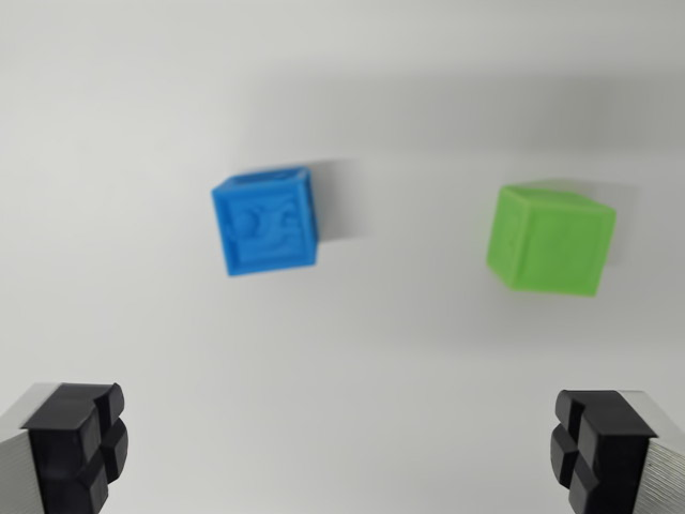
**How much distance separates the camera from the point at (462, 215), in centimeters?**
37.3 cm

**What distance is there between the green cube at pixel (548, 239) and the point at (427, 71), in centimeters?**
13.0 cm

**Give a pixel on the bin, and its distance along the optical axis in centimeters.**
no bin in this image

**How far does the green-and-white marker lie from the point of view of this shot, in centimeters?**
not in frame

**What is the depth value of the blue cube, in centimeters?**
32.3 cm

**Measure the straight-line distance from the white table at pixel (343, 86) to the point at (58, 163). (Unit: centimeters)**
19.3 cm

